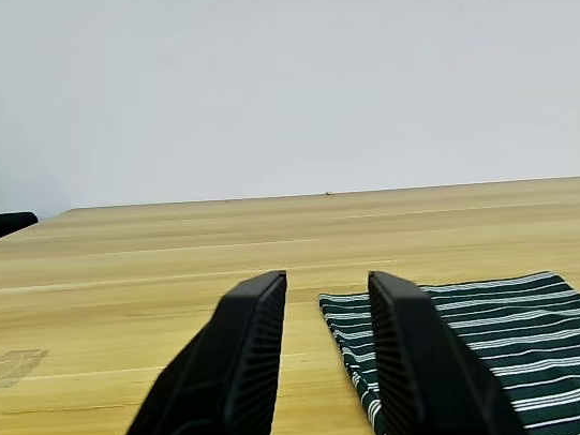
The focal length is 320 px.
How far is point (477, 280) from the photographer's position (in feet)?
1.239

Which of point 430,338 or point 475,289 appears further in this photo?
point 475,289

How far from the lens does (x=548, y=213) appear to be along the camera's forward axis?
0.584m

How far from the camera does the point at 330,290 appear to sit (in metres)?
0.388

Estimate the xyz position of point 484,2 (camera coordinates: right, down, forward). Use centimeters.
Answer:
(40.1, -44.2, 68.3)

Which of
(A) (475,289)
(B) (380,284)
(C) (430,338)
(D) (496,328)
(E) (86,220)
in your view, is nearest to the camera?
(C) (430,338)

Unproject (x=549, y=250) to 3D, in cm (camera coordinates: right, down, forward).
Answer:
(37.8, 4.7, 44.4)

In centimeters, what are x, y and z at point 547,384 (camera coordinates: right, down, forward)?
(18.5, 11.9, 20.9)

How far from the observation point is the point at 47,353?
315 millimetres

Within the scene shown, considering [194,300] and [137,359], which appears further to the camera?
[194,300]

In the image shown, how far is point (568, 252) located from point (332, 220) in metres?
0.373

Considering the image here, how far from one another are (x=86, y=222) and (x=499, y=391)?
787 millimetres

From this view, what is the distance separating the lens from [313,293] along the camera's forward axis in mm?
386

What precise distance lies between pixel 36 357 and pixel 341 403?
0.286 m

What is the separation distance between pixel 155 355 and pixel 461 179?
31.45 inches

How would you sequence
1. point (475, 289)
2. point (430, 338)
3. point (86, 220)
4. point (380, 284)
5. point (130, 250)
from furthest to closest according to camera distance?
point (86, 220), point (130, 250), point (475, 289), point (380, 284), point (430, 338)

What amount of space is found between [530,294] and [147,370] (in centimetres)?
39.0

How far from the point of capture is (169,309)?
373 mm

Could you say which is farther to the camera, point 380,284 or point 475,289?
point 475,289

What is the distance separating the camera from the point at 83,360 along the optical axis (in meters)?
0.303

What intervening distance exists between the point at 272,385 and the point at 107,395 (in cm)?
25.6

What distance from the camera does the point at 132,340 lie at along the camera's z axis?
326 millimetres

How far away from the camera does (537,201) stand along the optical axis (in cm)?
65.2
